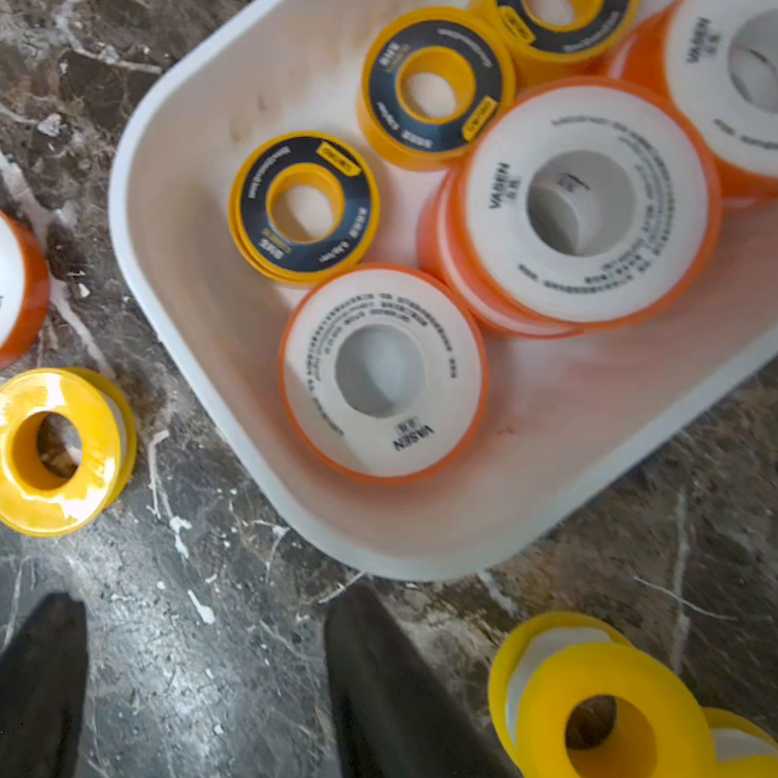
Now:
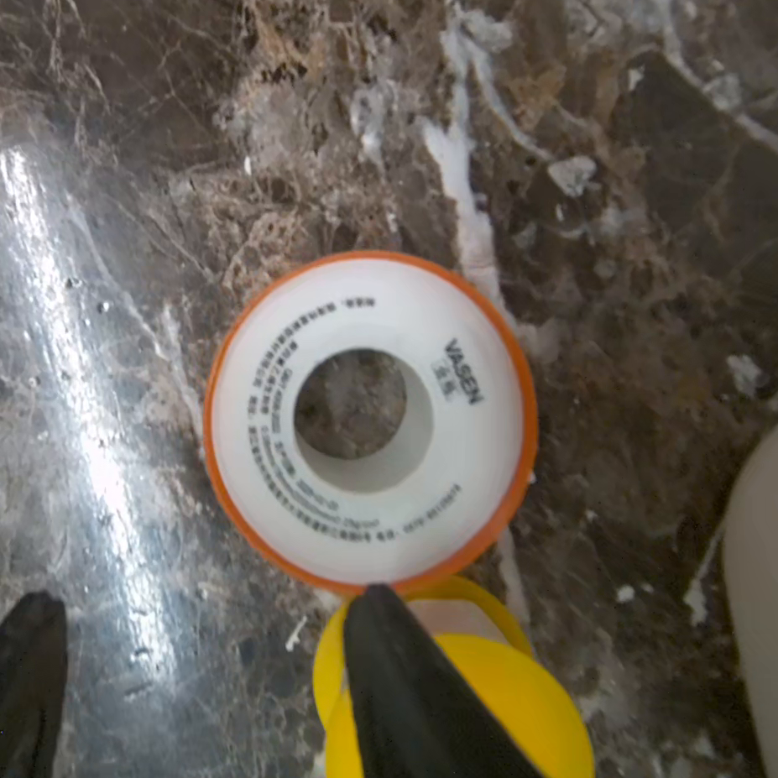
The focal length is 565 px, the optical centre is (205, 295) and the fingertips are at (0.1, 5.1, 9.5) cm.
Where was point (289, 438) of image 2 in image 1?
out of view
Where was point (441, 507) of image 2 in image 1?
out of view
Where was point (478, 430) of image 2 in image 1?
[1, 261]
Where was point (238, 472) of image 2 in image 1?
out of view
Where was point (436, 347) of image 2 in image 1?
out of view
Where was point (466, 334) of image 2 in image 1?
out of view
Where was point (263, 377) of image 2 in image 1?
out of view
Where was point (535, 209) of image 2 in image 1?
[38, 150]
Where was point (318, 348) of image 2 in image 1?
out of view
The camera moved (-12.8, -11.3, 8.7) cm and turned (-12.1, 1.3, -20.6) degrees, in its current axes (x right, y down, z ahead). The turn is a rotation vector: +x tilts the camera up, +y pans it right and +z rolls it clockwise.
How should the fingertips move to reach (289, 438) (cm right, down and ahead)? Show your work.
In image 1: out of view, so can't triangulate
Depth ≈ 12.8 cm
Right of the camera ≈ 1.9 cm
Down from the camera ≈ 3.0 cm
Offset = (right, down, depth) - fingertips = (1.9, 3.0, 12.8) - (0.1, 5.1, 9.5) = (1.8, -2.1, 3.3) cm
Between the fingers? no
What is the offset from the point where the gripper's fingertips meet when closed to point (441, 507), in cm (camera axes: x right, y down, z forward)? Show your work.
In image 1: out of view, so can't triangulate
Depth ≈ 12.5 cm
Right of the camera ≈ 5.2 cm
Down from the camera ≈ 4.4 cm
Offset = (right, down, depth) - fingertips = (5.2, 4.4, 12.5) - (0.1, 5.1, 9.5) = (5.1, -0.7, 3.0) cm
Between the fingers? no
